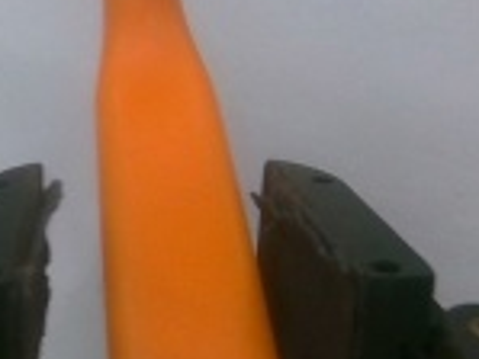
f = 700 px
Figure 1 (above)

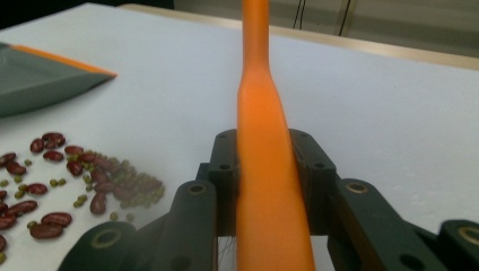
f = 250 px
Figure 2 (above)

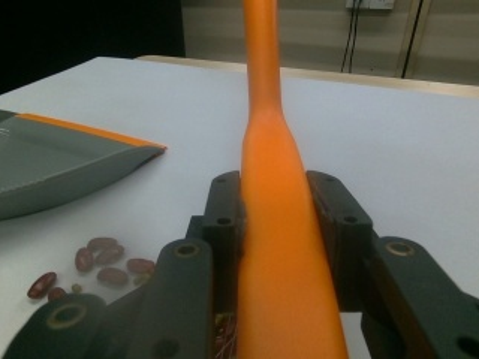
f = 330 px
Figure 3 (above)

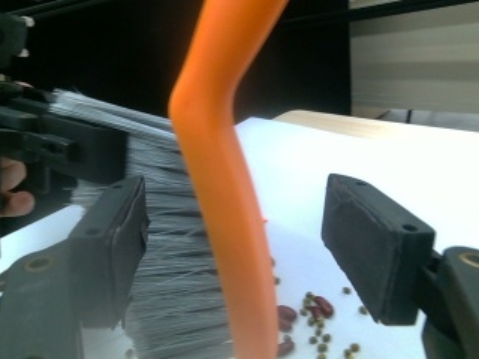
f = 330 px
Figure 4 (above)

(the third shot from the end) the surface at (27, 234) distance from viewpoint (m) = 0.143
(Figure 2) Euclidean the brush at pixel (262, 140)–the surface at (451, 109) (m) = 0.250
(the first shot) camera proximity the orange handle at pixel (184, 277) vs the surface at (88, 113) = orange handle at pixel (184, 277)
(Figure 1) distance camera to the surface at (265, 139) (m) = 0.203
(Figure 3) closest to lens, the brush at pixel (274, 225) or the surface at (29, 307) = brush at pixel (274, 225)
